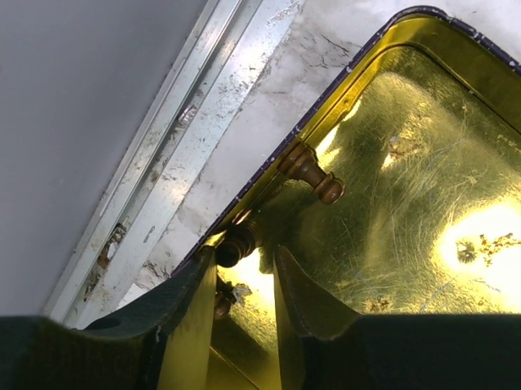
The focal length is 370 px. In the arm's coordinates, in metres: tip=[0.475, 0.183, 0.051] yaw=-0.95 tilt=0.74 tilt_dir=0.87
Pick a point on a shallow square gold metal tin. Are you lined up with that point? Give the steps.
Shallow square gold metal tin: at (468, 227)
Spot straight below the gripper: (259, 237)
Gap right in the picture ~ 0.092 m
Gap up in the picture ~ 0.009 m
Picture right, in the arm's axes = (cos(yaw), sin(yaw)) = (cos(-0.95), sin(-0.95)) = (0.582, -0.813)
Picture up, in the arm's axes = (-sin(yaw), cos(yaw)) = (0.813, 0.582)
Move = gap right * picture right + gap up * picture up = 0.092 * (0.582, -0.813) + 0.009 * (0.813, 0.582) = (0.061, -0.070) m
Goal = tip + move = (0.475, 0.183) + (0.061, -0.070) = (0.536, 0.113) m
Length of the move = sqrt(0.061**2 + (-0.070)**2) = 0.093 m
Lined up (within 0.02 m)? 0.093 >= 0.02, so no
